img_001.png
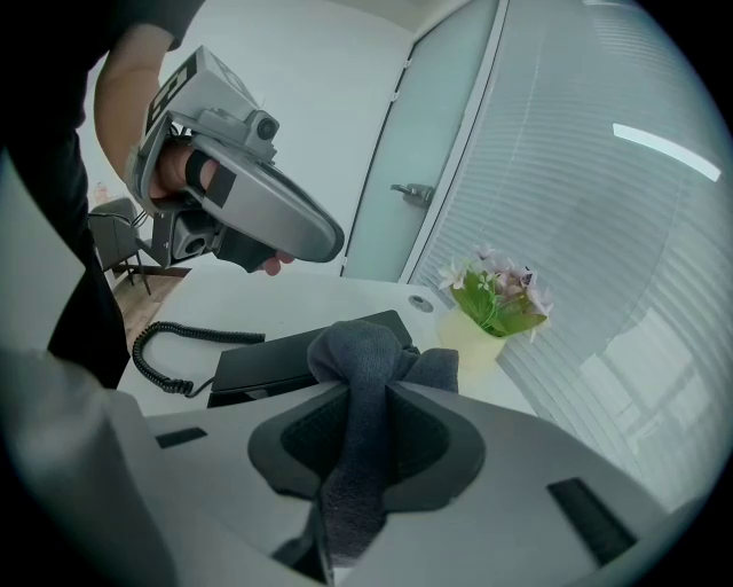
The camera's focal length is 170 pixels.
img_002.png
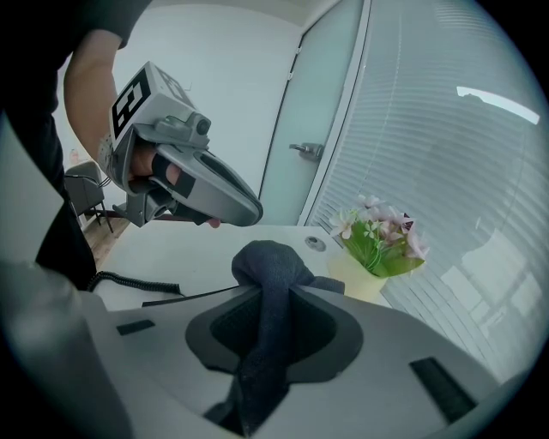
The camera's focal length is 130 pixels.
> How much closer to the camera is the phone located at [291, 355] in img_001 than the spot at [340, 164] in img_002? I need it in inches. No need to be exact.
12 in
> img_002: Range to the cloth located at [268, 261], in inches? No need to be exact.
about 4 in
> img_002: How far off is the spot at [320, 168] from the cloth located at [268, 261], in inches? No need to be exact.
about 20 in
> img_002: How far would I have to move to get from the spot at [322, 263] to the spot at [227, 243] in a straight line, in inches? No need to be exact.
about 9 in
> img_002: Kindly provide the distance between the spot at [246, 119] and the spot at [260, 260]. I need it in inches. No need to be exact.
about 55 in
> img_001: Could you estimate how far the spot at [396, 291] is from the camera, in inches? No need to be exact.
about 17 in
